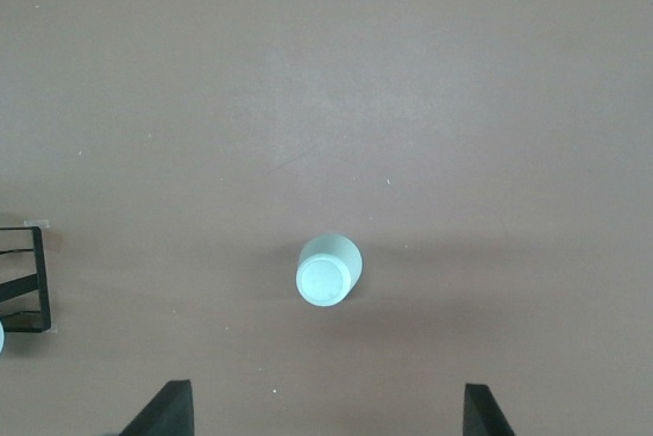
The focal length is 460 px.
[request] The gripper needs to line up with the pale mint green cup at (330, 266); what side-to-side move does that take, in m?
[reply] Left by 0.020 m
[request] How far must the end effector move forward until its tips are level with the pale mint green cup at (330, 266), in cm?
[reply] 29.7 cm
